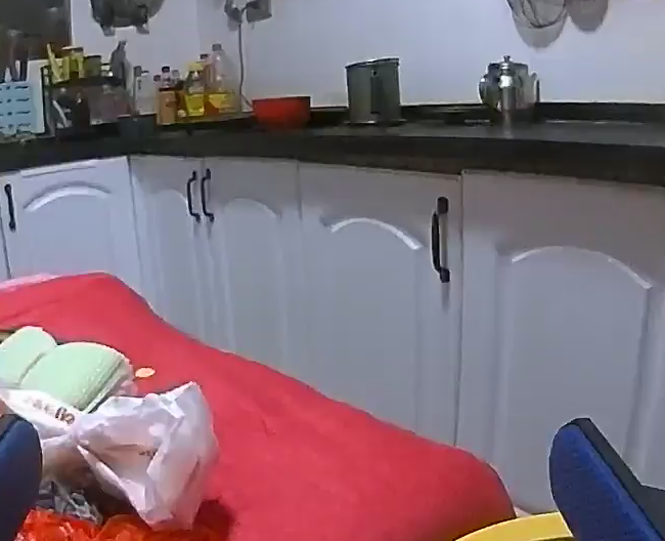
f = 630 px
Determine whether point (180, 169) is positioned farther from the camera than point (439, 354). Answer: Yes.
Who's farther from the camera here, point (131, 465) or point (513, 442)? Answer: Point (513, 442).
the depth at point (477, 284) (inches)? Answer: ~35.5 inches.
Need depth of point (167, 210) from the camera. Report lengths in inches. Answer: ~65.4 inches.
